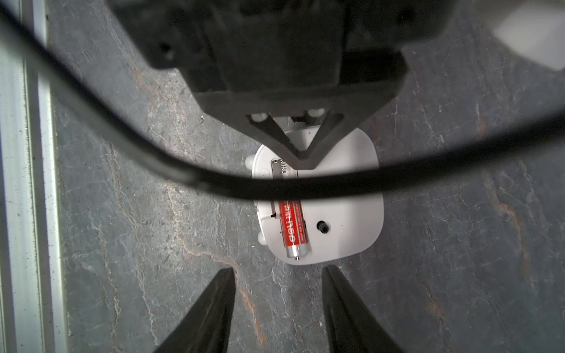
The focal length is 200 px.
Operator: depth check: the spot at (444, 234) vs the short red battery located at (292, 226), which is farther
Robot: spot at (444, 234)
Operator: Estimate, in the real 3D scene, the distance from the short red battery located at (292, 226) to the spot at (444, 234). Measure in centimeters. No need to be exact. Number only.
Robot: 16
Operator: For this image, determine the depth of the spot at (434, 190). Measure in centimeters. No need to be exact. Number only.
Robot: 18
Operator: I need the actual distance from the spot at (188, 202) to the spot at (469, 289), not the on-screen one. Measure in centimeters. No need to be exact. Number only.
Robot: 28
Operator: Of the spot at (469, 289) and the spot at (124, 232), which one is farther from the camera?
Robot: spot at (469, 289)
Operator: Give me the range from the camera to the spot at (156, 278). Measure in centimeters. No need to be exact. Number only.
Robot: 17
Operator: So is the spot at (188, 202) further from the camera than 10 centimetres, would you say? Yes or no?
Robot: yes
